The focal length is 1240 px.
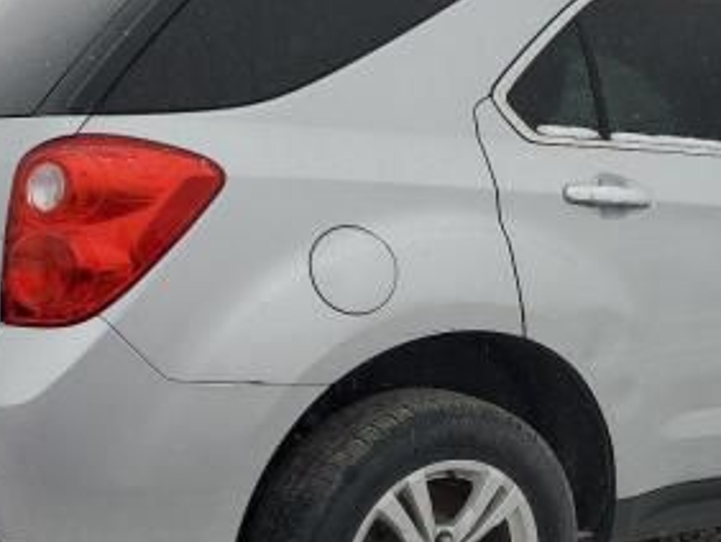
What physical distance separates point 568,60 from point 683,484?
3.49 ft

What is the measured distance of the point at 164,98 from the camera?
249 centimetres

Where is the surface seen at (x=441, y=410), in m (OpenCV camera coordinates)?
(0.17, 0.29, 2.56)

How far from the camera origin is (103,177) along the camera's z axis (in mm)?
2379

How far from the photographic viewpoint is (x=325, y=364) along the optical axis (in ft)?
8.02

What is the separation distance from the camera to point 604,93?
115 inches

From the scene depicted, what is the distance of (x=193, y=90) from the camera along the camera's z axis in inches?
98.9

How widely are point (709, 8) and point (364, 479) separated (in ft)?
5.27

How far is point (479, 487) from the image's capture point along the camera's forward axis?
8.60 ft

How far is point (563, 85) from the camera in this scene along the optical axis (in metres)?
2.87

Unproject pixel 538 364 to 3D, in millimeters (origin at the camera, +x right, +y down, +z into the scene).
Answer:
(400, 209, 2774)

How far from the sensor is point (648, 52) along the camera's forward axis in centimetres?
305

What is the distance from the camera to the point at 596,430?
9.28 feet

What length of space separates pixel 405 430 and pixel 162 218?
627 mm

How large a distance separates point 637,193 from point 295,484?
103cm

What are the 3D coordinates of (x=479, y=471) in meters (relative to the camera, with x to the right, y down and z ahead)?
(0.25, 0.43, 2.61)

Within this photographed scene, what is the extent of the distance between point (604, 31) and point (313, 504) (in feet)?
4.41
